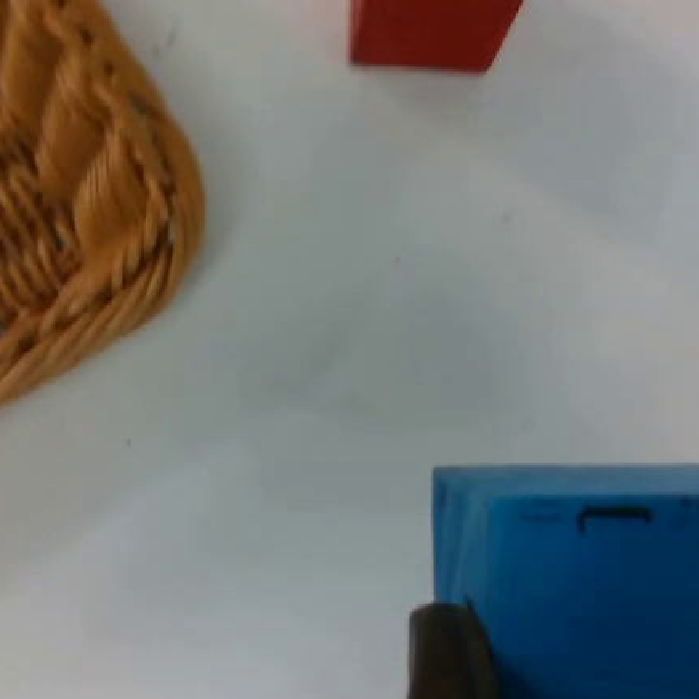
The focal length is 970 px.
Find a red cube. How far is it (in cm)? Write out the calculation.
Position in the image: (433, 32)
Edge pixels: (348, 37), (505, 37)
Size in the image = 505 − 348 = 157 px
True size ≈ 5.0 cm
Distance from the camera = focal length × true size ÷ size in the image = 970 × 5.0 ÷ 157 = 30.9 cm
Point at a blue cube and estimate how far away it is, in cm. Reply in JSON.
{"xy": [635, 610], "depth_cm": 10.3}
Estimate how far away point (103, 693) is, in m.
0.286
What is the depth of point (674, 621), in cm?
10.3
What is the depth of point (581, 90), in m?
0.343
